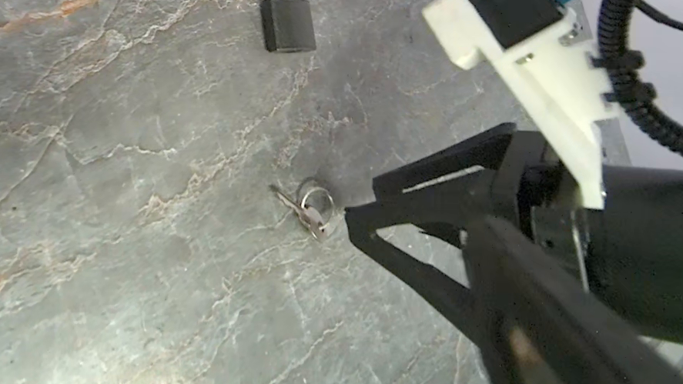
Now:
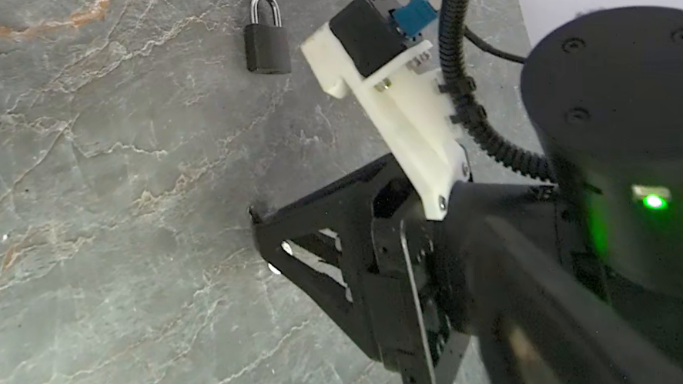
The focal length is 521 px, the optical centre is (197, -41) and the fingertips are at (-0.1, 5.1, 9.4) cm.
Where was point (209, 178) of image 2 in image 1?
[225, 174]
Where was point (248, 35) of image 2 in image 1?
[265, 10]
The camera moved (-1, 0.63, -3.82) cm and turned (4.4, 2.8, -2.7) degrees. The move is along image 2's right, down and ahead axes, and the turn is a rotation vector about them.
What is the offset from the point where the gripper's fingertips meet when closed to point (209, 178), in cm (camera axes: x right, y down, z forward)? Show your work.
Match in image 1: (225, 174)
Lens distortion: small
Without the rotation = (225, 174) rotated by (-4.4, -2.8, 2.7) degrees = (189, 223)
Parallax in y = 223 - 178 = 45 px
Pixels from centre = 223 - (-41) = 264 px
Depth = (focal length * move down - pixels from centre * move ahead) / parallax = (521 * 0.63 - 264 * (-3.82)) / 45 = (328.23 - (-1008.48)) / 45 = 1336.71 / 45 = 29.7 cm
Right of the camera: about 0.6 cm
Down from the camera: about 11.7 cm
Offset = (right, down, depth) - fingertips = (0.6, 11.7, 29.7) - (-0.1, 5.1, 9.4) = (0.7, 6.6, 20.3) cm
Between the fingers? no
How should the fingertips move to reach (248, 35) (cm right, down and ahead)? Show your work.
Match in image 1: (265, 10)
Lens distortion: small, but non-square pixels can throw off triangulation
Depth by eye: about 33.6 cm
Right of the camera: about 3.3 cm
Down from the camera: about 4.6 cm
Offset = (right, down, depth) - fingertips = (3.3, 4.6, 33.6) - (-0.1, 5.1, 9.4) = (3.4, -0.5, 24.2) cm
Between the fingers? no
